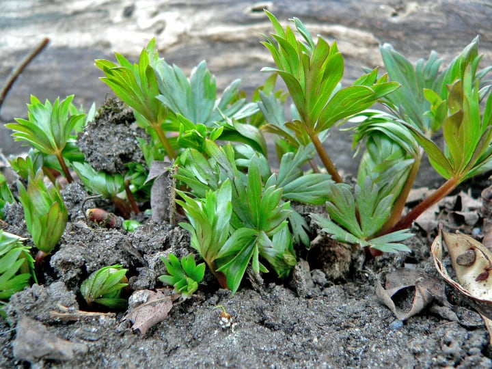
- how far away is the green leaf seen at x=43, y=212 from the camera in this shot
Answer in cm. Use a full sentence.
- The camera is separated from the green leaf seen at x=43, y=212 by 33.6 cm.
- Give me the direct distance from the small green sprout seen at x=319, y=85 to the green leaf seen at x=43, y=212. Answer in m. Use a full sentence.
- From the small green sprout seen at x=319, y=85 to the green leaf seen at x=43, y=212 it is 0.161 m.
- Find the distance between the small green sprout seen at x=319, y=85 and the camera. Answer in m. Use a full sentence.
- The small green sprout seen at x=319, y=85 is at a depth of 0.342 m.
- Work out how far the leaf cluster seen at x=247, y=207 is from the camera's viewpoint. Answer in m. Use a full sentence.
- Seen from the camera, the leaf cluster seen at x=247, y=207 lies at a depth of 0.337 m.
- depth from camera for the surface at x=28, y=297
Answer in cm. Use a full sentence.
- The surface at x=28, y=297 is at a depth of 30.9 cm.
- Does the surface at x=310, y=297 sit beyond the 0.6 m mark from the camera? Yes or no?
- no
